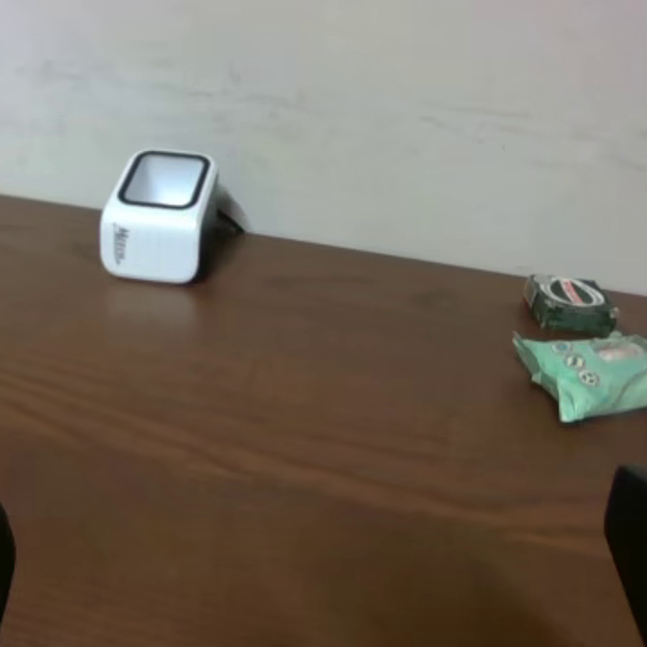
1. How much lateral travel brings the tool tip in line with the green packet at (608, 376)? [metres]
Lining my fingers up with the green packet at (608, 376) takes a sideways move of 0.212 m to the right.
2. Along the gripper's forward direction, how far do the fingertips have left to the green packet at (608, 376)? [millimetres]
Along the tool axis, the green packet at (608, 376) sits beyond the tool tip by 272 mm.
